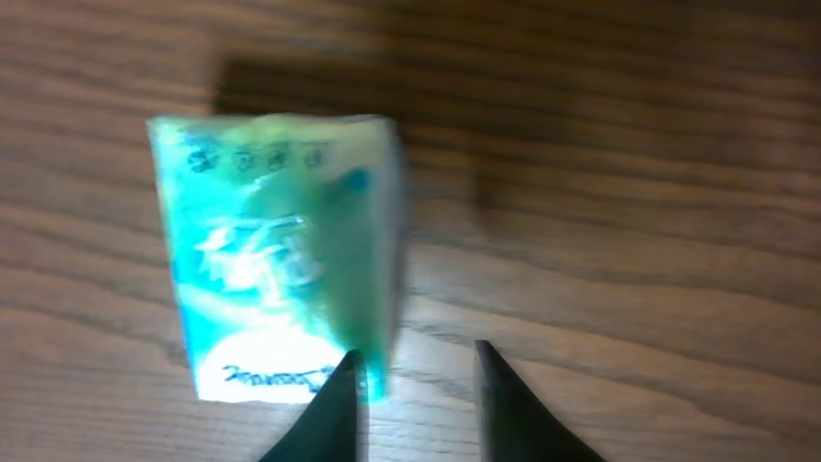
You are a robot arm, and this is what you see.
In the wrist camera view, aligning the jaws with the packet near (x=277, y=184) takes a move of 2.7 centimeters left and 4.3 centimeters up.
Ignoring sideways offset, the packet near (x=277, y=184) is ahead of the fingertips along the gripper's axis by 1.2 centimeters.
